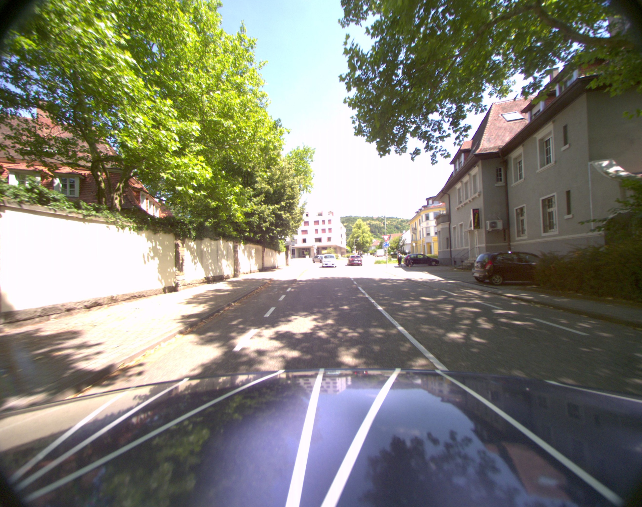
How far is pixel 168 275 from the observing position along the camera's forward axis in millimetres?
9045

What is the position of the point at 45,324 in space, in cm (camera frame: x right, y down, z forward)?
(-634, 156, 516)

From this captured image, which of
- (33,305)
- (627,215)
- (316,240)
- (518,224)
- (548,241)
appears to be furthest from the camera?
(316,240)

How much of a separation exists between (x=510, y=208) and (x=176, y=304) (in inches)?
810

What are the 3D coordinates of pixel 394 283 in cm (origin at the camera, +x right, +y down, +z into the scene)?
(406, 154, 1259)

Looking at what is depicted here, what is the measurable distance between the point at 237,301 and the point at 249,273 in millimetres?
9708

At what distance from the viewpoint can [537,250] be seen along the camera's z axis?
13.4 m

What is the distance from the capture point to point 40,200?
5224mm

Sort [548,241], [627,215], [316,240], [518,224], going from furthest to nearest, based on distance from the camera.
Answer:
[316,240] > [518,224] > [548,241] > [627,215]

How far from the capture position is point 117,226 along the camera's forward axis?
6.92 meters

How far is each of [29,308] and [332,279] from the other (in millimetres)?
12607

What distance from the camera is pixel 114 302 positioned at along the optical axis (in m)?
6.77

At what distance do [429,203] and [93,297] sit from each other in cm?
5574

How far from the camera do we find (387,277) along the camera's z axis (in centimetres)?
1569

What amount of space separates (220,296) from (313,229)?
67.4 m

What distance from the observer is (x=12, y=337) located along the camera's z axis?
4579 mm

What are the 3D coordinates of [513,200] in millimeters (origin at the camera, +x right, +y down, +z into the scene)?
(13112, -3826, 15427)

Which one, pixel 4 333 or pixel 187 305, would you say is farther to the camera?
pixel 187 305

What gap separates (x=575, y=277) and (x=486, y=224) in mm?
10954

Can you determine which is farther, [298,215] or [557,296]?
[298,215]

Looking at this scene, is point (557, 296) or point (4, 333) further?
point (557, 296)

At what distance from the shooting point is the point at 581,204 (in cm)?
1030

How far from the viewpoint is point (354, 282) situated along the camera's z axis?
516 inches
